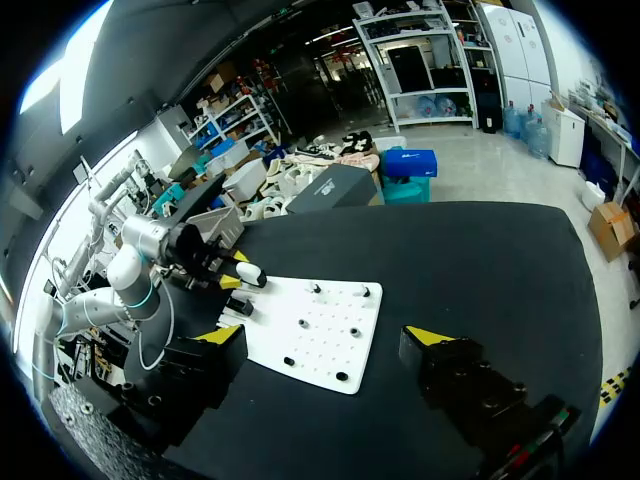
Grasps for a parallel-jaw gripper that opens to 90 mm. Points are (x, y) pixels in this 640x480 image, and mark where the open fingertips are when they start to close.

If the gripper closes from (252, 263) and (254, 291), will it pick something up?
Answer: Yes

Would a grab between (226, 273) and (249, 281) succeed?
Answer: No

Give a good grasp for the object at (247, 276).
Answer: [[248, 286], [260, 264]]

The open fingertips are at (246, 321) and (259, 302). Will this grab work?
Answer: Yes

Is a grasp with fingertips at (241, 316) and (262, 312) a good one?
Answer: No

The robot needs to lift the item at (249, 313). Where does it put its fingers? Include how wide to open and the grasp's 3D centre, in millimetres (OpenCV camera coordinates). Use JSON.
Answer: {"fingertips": [[243, 326], [261, 296]], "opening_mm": 63, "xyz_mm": [-125, 105, 343]}

